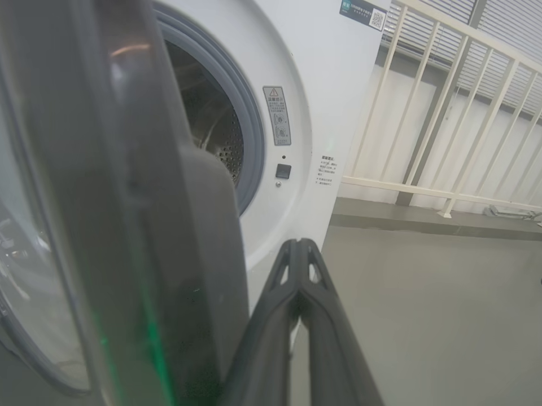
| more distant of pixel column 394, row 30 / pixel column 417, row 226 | pixel column 417, row 226 |
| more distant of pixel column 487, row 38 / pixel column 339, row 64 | pixel column 487, row 38 |
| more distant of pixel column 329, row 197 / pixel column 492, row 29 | pixel column 492, row 29 |
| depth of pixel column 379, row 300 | 35.5 inches |
